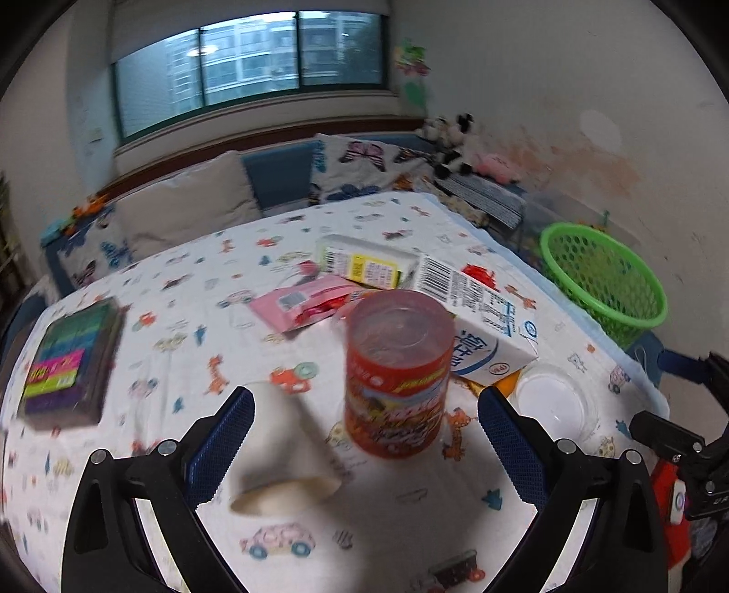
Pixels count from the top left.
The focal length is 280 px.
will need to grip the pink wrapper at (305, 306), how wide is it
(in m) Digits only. 0.044
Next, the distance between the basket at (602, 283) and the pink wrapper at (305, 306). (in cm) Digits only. 58.3
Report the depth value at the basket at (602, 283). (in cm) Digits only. 43.1
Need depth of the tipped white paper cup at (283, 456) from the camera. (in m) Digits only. 0.138
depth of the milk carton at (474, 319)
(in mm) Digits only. 166
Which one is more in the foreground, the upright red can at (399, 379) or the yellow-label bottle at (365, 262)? upright red can
